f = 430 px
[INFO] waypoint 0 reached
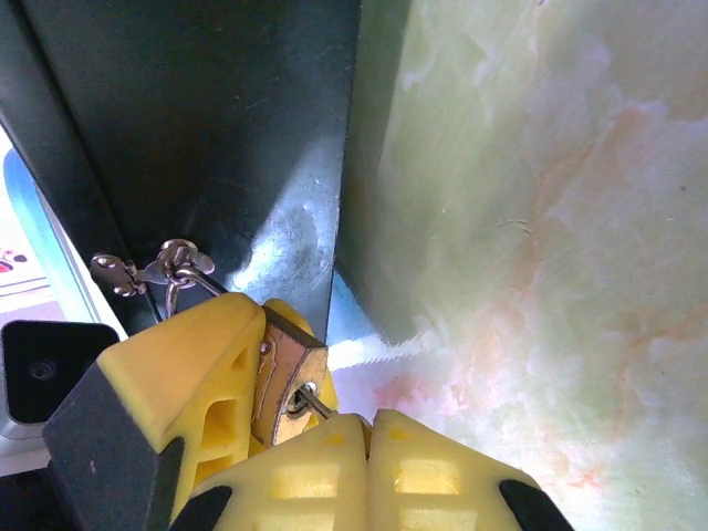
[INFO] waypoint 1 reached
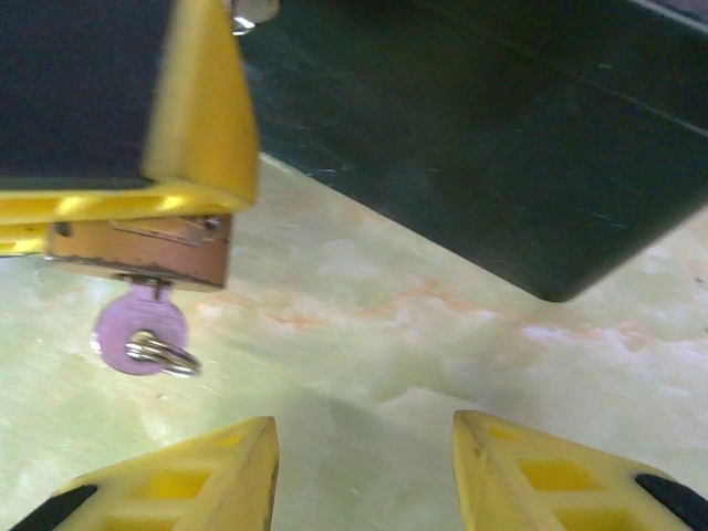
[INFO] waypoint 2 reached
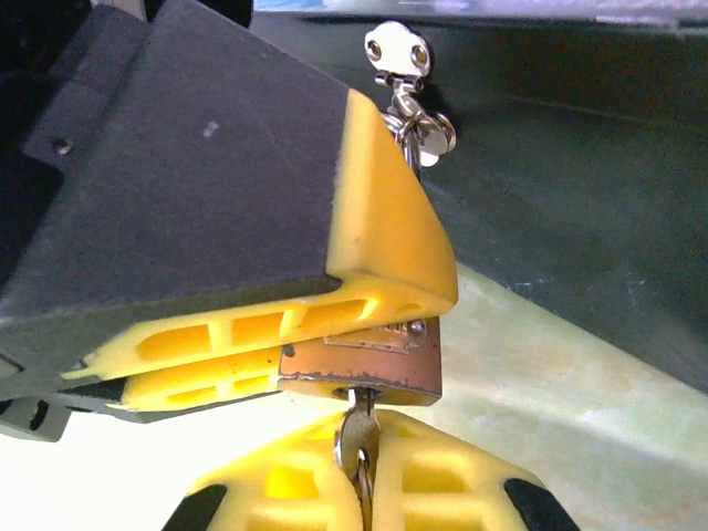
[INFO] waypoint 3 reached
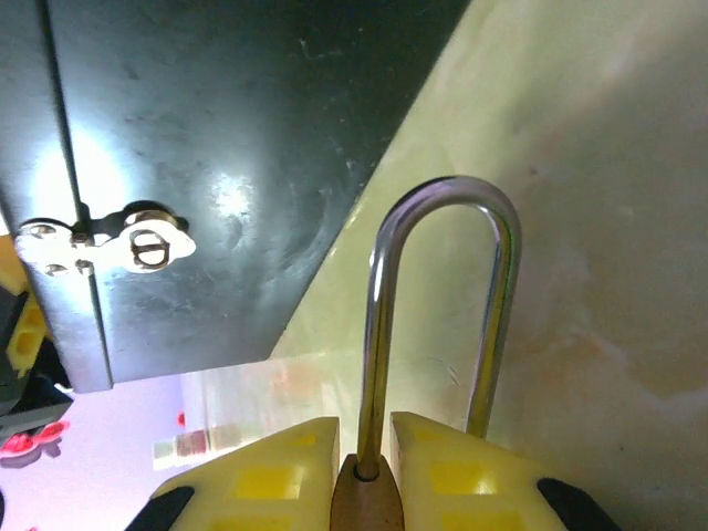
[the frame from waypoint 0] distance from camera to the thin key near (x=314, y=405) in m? Approximately 0.109 meters.
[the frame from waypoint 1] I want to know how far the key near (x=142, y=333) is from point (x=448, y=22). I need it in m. About 0.081 meters, straight-line.
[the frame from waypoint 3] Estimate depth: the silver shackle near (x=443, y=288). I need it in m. The silver shackle near (x=443, y=288) sits about 0.096 meters away.
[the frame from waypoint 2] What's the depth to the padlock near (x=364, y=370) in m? Around 0.073 meters.
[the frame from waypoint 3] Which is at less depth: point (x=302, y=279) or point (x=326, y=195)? The closer one is point (x=326, y=195).
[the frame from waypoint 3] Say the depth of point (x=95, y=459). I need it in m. 0.651 meters, roughly.
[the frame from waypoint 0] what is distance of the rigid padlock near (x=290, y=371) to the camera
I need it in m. Somewhere near 0.103 meters.
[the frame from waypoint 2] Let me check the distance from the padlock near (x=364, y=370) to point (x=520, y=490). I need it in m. Estimated: 0.029 meters.
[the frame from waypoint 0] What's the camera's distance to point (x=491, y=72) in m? It's 0.099 meters away.
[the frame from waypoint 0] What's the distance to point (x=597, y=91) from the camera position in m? 0.075 meters.
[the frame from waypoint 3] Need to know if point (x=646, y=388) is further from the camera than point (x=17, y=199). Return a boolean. False
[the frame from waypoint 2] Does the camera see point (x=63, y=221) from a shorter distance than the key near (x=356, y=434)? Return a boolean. True
